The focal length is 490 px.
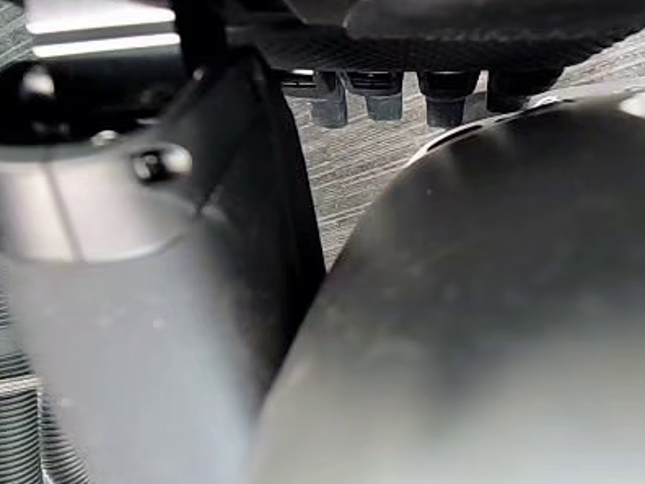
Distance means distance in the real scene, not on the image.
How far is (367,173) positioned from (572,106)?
639mm

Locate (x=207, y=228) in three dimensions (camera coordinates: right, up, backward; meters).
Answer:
(-0.012, 0.002, -0.056)

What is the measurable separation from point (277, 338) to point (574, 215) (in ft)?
0.138

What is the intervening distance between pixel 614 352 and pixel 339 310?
3.6cm

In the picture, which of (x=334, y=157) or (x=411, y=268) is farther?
(x=334, y=157)

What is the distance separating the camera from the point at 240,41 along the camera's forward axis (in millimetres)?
72

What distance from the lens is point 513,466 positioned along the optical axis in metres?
0.046

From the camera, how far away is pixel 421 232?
0.233ft

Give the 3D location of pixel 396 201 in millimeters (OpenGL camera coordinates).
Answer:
(13, 7, -82)

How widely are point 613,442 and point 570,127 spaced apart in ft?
0.162

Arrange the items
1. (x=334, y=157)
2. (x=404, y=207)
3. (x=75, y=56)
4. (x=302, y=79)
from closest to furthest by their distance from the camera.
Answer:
(x=75, y=56)
(x=404, y=207)
(x=302, y=79)
(x=334, y=157)

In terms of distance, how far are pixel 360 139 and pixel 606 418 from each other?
0.679 m

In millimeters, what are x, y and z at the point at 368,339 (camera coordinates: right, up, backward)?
(6, -12, -62)

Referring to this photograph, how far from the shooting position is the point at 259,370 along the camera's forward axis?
6.5 cm

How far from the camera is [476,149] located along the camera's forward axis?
0.267 ft

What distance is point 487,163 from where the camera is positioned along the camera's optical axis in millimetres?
76

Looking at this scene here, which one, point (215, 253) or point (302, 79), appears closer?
point (215, 253)

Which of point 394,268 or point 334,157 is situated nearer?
point 394,268

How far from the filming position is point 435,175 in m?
0.082

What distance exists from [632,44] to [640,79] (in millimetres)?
44

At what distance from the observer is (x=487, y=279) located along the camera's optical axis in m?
0.058

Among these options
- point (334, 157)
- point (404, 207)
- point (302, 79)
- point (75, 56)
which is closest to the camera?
point (75, 56)

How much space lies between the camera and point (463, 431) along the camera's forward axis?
1.94 inches
